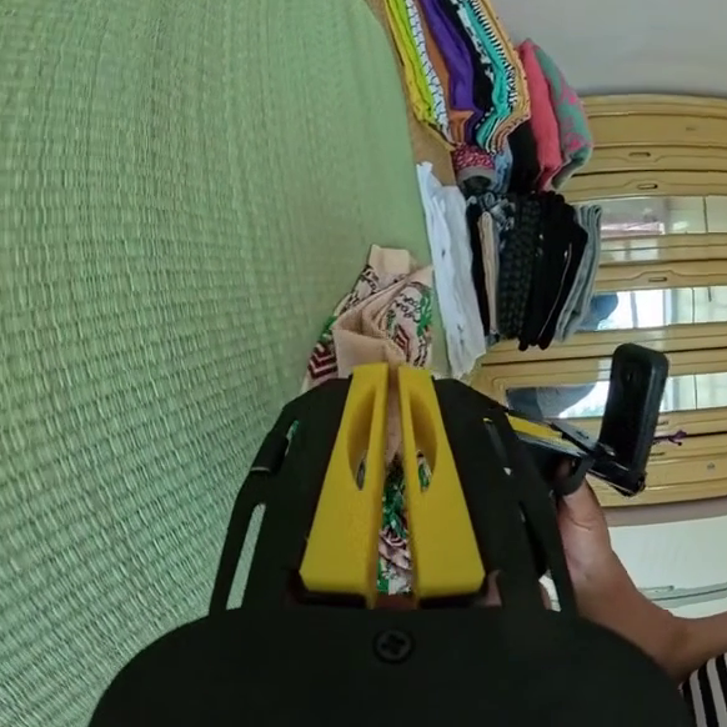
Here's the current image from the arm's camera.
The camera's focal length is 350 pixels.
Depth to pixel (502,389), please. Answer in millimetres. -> about 1432 millimetres
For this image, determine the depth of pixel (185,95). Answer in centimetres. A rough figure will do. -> about 14 centimetres
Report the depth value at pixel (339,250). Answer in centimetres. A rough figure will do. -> about 29 centimetres
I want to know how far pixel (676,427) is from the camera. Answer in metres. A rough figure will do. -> about 1.12 metres
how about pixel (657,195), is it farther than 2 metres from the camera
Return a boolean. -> false
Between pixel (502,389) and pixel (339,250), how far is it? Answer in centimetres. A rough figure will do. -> about 132 centimetres
